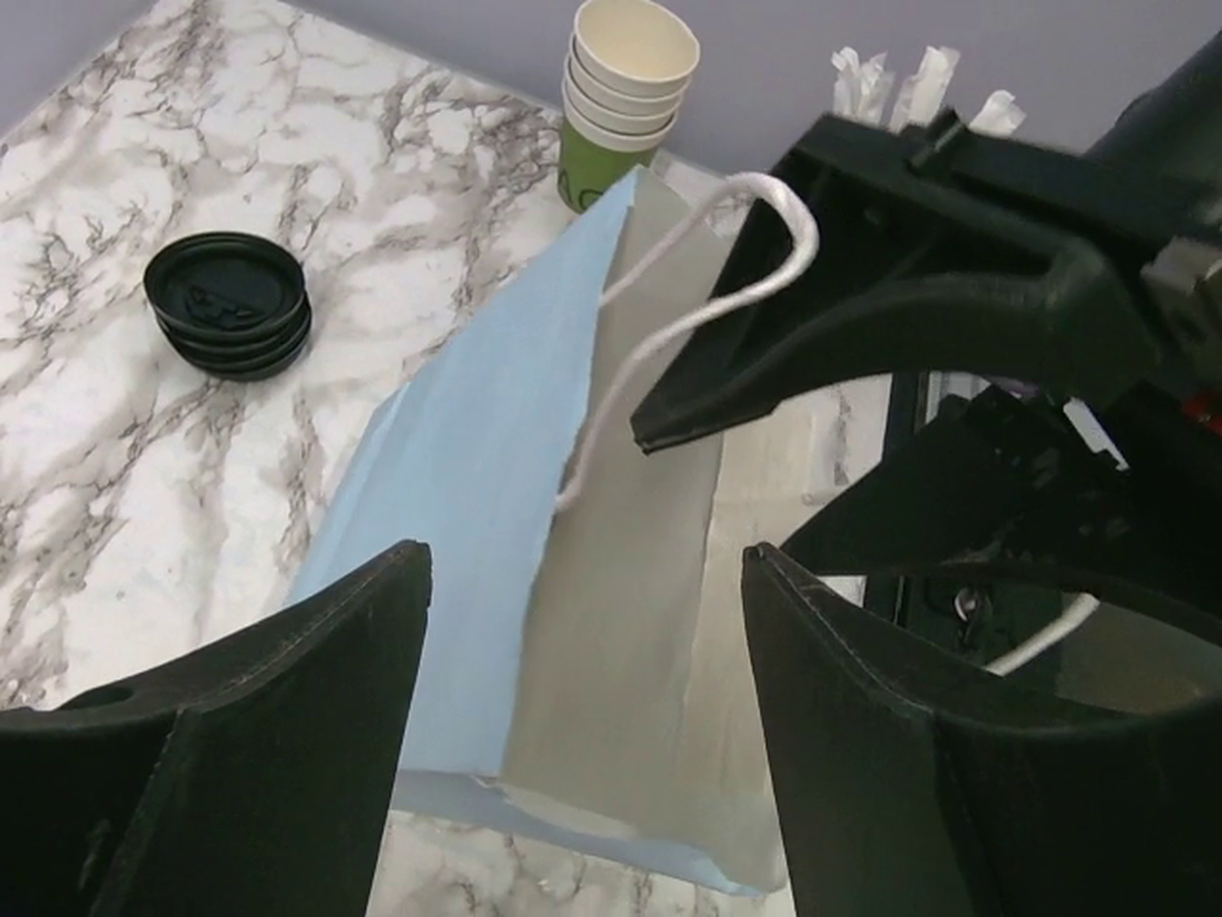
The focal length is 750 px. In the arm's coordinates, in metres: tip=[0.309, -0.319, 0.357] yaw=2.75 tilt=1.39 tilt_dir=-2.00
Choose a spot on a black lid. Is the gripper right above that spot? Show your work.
Black lid: at (222, 287)
Where the gripper would land: (485, 775)
Error right in the picture ≈ -0.196 m
Error up in the picture ≈ 0.284 m
Picture right, in the arm's axes = (cos(yaw), sin(yaw)) = (cos(2.75), sin(2.75)) = (-0.924, 0.382)
Picture up, in the arm's axes = (-sin(yaw), cos(yaw)) = (-0.382, -0.924)
Move = error right × picture right + error up × picture up = -0.196 × (-0.924, 0.382) + 0.284 × (-0.382, -0.924) = (0.073, -0.337) m
New position = tip + move = (0.309, -0.319) + (0.073, -0.337) = (0.382, -0.656) m
Distance to move = √(0.073² + (-0.337)²) = 0.345 m
Lined up (within 0.02 m)? 0.345 ≥ 0.02, so no
